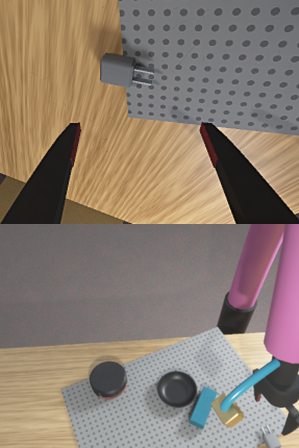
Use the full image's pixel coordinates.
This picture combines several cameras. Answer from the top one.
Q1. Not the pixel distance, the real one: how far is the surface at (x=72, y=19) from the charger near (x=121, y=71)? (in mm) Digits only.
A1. 63

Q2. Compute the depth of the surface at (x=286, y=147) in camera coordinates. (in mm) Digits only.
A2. 250

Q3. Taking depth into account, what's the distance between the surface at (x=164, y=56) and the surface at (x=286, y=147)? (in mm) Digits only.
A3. 161

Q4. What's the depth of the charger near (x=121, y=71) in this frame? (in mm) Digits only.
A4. 185

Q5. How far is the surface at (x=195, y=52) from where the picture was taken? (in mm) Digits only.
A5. 183

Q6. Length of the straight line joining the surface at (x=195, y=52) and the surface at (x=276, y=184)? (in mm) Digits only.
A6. 209

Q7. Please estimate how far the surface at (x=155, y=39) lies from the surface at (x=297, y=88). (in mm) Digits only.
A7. 124

